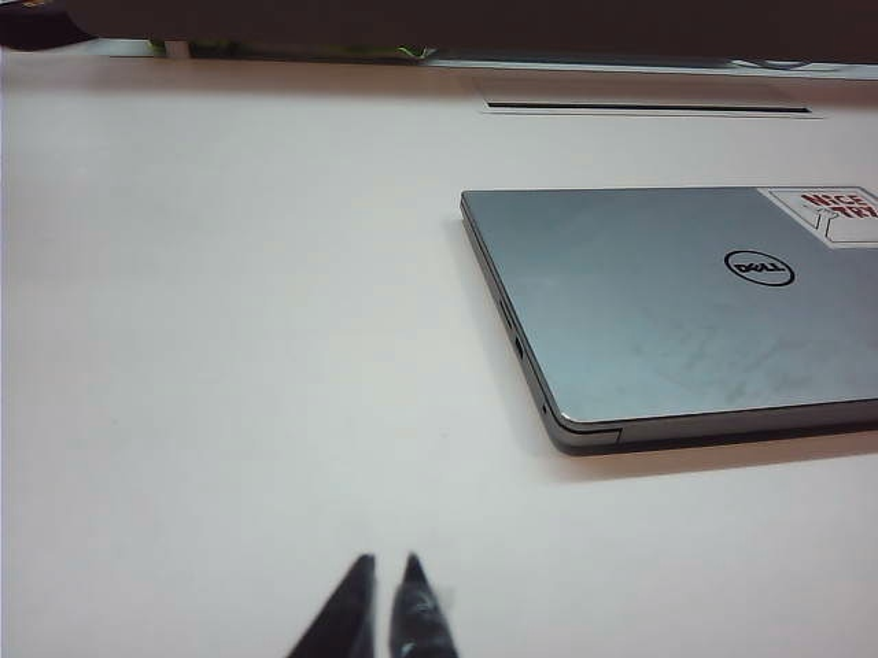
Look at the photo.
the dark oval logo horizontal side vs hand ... Right
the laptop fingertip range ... 27.8 cm
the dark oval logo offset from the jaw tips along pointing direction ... 28.8 cm
